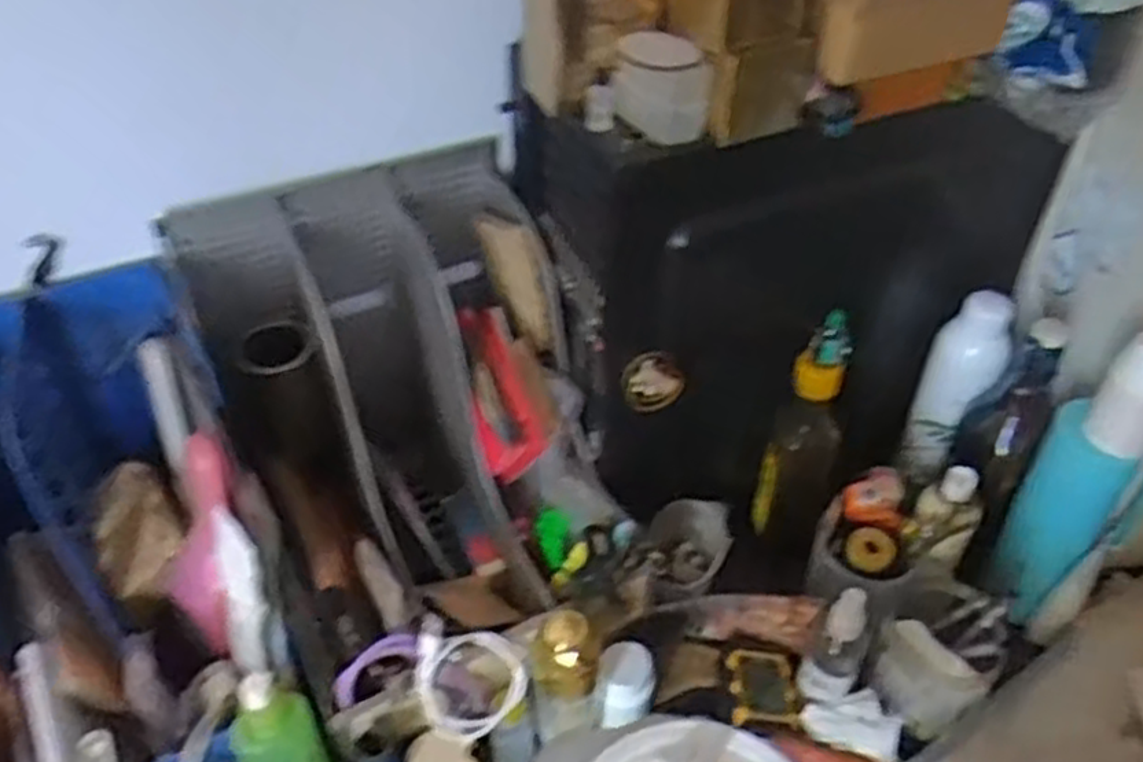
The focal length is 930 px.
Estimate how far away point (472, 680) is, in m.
0.61
